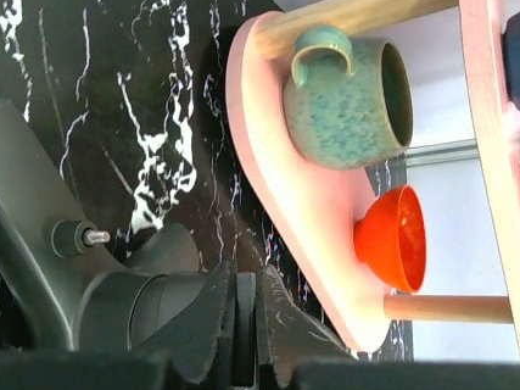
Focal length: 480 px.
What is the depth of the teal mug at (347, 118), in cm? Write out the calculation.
True size ≈ 10.6 cm
Edge pixels: (347, 35), (347, 168)
Size in pixels = 168 - 35 = 133 px
Distance from the camera = focal length * true size / size in pixels = 480 * 10.6 / 133 = 38.3 cm
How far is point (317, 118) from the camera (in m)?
0.367
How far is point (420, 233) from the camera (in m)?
0.531
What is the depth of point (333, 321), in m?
0.481
